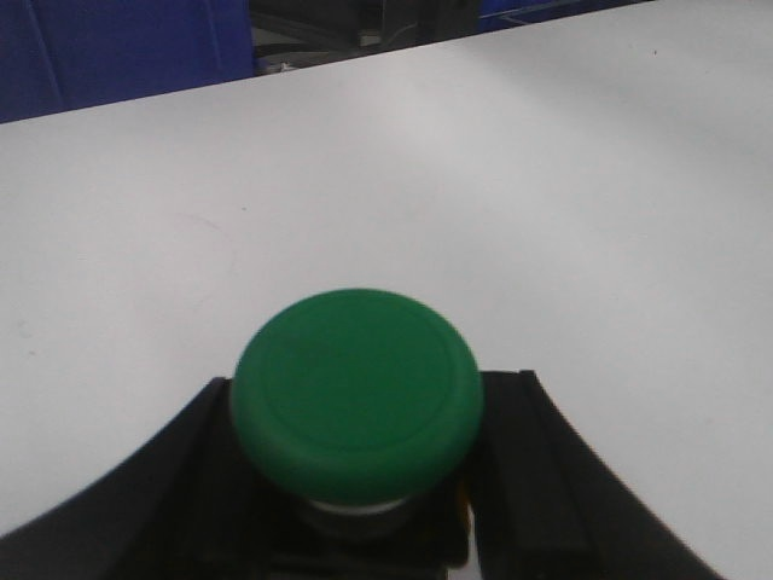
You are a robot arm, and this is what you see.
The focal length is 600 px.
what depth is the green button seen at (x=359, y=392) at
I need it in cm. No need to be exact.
8 cm.

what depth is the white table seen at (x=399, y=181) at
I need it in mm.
258 mm.

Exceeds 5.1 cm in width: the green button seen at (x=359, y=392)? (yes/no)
No.

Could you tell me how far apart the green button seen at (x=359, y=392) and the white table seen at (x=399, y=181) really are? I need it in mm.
183 mm.

